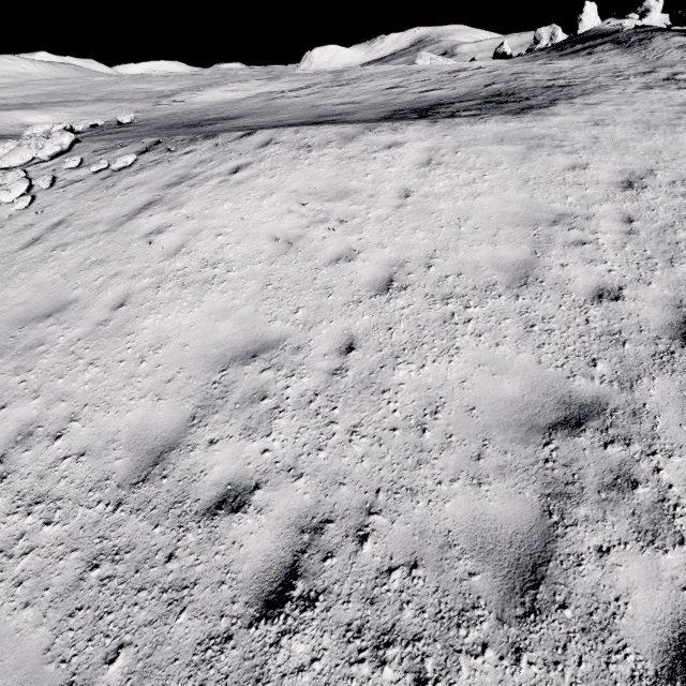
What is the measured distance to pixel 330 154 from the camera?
27.4 feet

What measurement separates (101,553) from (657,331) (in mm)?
7198

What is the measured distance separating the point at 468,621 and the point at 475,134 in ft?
33.5

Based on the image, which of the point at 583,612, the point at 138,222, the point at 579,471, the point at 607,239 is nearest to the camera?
the point at 583,612

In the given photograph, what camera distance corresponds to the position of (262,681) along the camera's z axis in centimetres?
276

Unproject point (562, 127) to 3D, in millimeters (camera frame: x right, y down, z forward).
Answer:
(6066, -5977, 9492)

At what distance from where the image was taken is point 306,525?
11.4ft

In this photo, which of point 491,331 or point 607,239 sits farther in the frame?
point 607,239

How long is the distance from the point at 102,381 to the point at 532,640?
5732 millimetres

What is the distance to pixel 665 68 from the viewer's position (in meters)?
17.5

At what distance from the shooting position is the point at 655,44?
21922 millimetres

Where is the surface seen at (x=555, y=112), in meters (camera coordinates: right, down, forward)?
(6.59, -7.15, 10.62)

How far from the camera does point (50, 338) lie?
18.6 feet

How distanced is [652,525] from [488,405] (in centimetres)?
173

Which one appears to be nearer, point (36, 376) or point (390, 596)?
point (390, 596)

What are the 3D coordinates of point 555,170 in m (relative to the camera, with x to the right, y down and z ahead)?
(4.65, -3.76, 7.49)

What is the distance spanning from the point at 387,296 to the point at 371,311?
1.34ft

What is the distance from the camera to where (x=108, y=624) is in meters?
3.14

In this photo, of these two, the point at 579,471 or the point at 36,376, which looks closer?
the point at 579,471

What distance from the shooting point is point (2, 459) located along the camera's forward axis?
4.38m

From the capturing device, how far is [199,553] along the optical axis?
3.44 meters

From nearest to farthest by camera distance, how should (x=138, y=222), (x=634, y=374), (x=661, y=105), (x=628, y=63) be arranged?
(x=634, y=374), (x=138, y=222), (x=661, y=105), (x=628, y=63)

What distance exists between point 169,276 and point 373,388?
432 cm
